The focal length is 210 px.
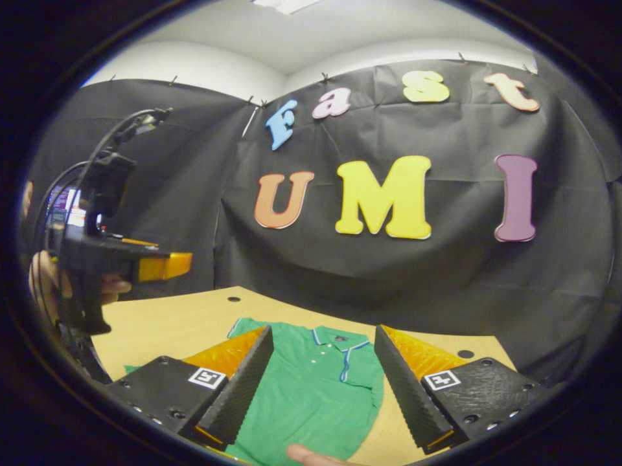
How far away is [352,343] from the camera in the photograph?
1.617ft

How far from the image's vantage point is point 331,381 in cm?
33.6

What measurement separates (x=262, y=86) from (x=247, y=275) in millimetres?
1599

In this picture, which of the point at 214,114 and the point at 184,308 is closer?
the point at 184,308

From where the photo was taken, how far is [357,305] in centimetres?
69.4

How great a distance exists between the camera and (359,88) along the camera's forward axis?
0.74 m

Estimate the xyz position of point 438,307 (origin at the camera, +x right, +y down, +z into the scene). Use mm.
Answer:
(408, 272, 539)

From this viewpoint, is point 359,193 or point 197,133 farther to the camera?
point 197,133

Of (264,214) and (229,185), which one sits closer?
(264,214)

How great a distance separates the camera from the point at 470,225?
0.47 meters

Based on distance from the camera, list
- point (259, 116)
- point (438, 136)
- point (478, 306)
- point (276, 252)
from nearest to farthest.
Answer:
1. point (478, 306)
2. point (438, 136)
3. point (276, 252)
4. point (259, 116)

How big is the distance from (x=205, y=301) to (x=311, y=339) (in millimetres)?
471

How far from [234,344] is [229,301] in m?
0.75

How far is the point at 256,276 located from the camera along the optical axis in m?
0.97

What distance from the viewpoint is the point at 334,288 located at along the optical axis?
0.74 meters

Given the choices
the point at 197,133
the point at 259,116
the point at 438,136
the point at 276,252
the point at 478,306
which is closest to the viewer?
the point at 478,306

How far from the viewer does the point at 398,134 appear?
625 mm

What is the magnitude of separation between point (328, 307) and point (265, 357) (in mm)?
690

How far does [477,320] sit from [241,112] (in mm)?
1766

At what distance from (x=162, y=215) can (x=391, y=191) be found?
1.07m

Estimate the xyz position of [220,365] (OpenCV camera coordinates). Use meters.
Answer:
(-0.050, 0.079, 0.081)

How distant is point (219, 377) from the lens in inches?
2.50

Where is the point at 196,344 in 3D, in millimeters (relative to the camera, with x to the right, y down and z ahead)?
(-316, 334, 417)
